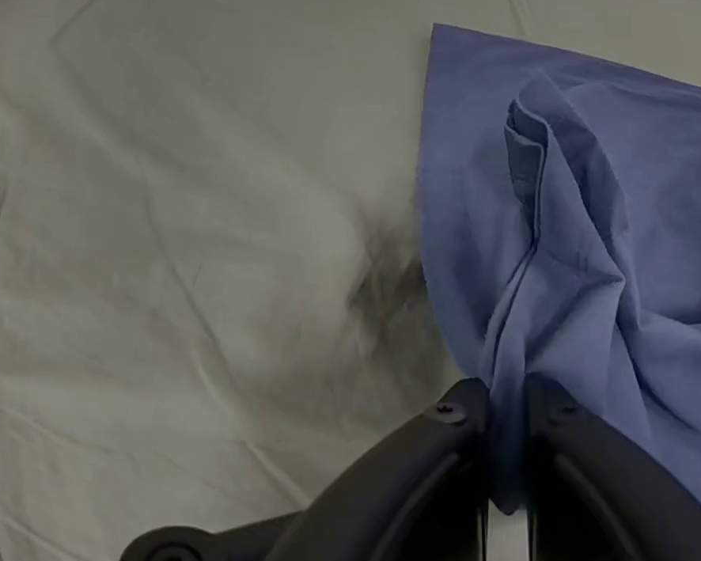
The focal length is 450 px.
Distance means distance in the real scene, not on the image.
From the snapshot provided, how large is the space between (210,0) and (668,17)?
52.0 cm

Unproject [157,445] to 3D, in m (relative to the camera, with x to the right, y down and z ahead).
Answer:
(-0.086, 0.071, 0.182)

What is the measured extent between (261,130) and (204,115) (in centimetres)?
4.4

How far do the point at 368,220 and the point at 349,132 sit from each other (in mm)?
66

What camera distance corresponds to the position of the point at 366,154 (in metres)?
0.253

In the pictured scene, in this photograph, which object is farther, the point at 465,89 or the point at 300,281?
the point at 465,89

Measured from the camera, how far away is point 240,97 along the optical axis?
281 mm

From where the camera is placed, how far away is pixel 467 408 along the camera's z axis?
0.096m

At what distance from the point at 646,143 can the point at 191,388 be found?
0.993ft

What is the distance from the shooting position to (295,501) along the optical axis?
0.169 m

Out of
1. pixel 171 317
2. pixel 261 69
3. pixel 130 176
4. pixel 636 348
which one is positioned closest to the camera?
pixel 636 348

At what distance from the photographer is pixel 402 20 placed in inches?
13.10

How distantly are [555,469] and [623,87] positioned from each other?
1.030 feet

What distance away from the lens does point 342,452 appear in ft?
0.582

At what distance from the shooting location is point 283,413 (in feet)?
0.612

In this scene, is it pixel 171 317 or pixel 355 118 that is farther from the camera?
pixel 355 118

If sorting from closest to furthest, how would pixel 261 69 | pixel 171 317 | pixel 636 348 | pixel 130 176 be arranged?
pixel 636 348 → pixel 171 317 → pixel 130 176 → pixel 261 69

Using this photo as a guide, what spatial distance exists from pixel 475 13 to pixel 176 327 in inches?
13.79

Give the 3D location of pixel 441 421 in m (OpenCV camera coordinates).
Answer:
(0.017, 0.030, 0.093)

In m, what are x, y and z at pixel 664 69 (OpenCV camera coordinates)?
(0.281, -0.192, 0.306)

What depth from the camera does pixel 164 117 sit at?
0.274 metres

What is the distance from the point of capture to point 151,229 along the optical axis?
0.231 m

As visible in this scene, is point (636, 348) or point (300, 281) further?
point (300, 281)
